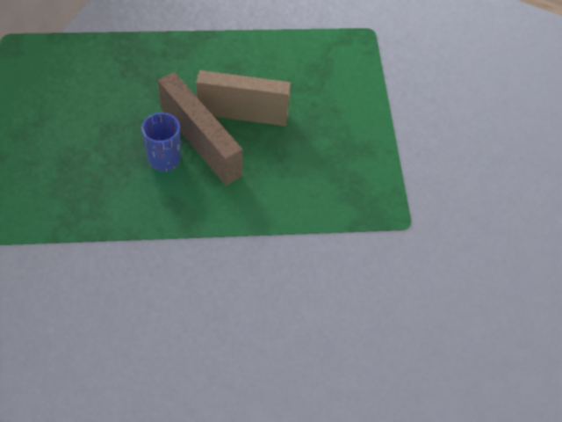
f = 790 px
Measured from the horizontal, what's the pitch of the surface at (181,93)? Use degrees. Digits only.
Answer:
0
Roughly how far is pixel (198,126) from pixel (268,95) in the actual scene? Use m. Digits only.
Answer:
0.10
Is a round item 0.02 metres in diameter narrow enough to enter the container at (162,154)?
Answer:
Yes
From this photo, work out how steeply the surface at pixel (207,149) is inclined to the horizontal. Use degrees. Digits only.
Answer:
90
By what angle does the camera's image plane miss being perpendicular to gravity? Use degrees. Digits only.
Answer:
32
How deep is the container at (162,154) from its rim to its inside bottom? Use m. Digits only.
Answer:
0.06
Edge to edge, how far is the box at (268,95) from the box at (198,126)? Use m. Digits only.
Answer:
0.01
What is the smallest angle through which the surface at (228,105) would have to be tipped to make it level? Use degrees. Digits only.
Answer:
90
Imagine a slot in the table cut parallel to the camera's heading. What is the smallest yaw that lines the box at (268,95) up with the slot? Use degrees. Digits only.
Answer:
87
